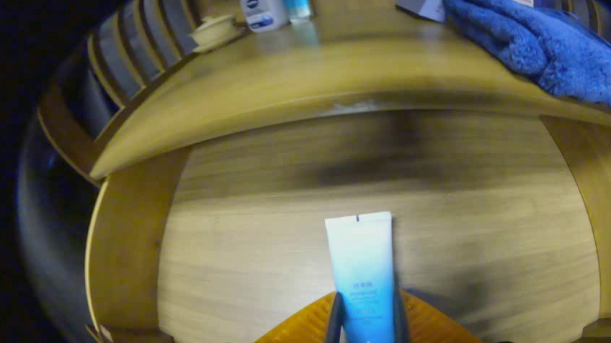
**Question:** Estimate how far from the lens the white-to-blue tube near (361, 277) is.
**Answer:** Roughly 125 millimeters

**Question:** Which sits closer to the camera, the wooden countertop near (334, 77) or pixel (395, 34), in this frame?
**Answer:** The wooden countertop near (334, 77)

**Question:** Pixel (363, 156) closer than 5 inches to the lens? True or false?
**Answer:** False

